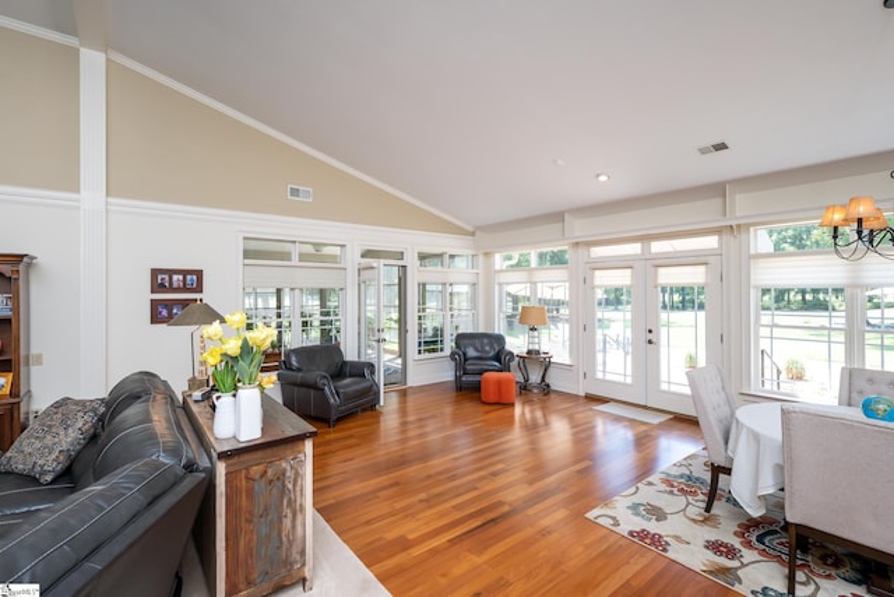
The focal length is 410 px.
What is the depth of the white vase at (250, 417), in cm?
203.9
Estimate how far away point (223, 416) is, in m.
2.064
